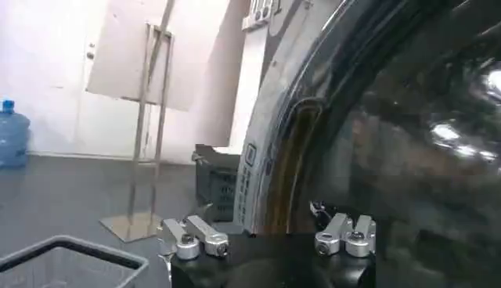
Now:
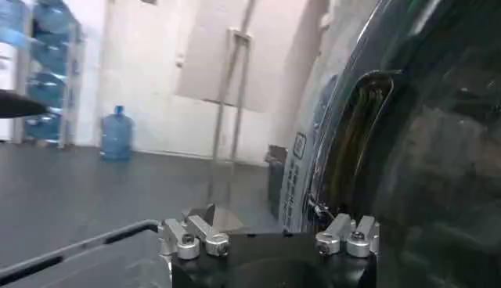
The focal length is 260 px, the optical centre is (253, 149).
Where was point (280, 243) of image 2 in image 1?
on the gripper
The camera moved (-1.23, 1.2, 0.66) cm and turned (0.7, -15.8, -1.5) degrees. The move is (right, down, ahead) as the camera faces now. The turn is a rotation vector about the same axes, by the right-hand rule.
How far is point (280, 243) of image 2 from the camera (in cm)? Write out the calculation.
In image 1: it moves with the camera, so can't triangulate
Depth by eye ≈ 14.8 cm
